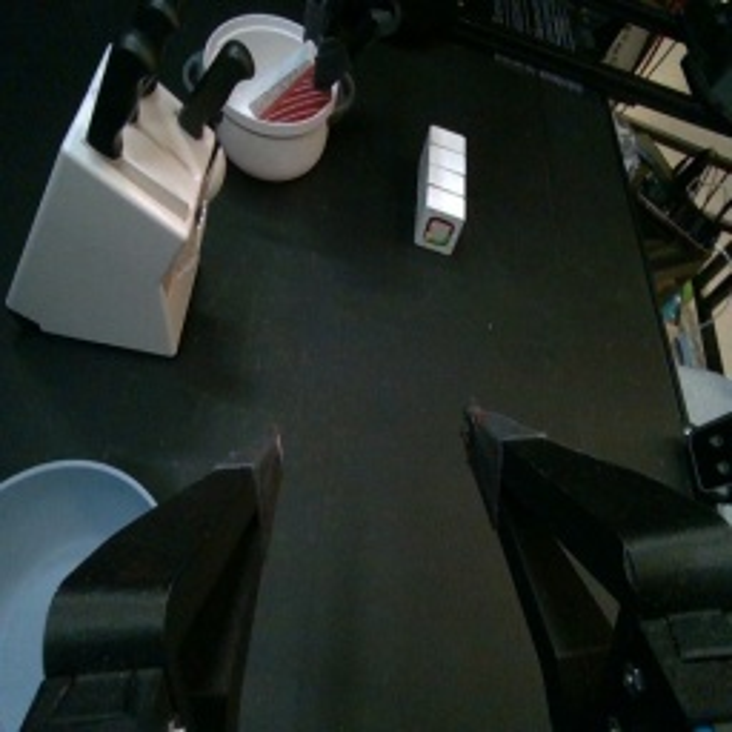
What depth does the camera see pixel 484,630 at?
Around 0.299 m.
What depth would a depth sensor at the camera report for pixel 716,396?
Around 0.635 m.
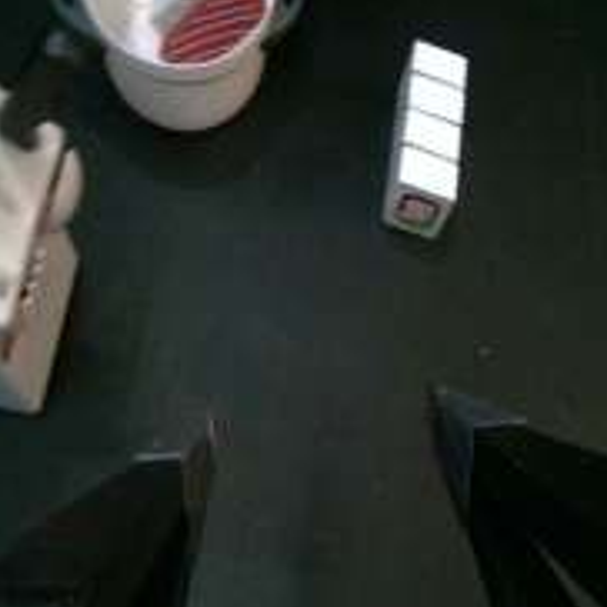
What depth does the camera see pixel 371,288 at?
Around 0.330 m.
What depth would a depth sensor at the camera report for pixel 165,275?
Around 0.316 m.
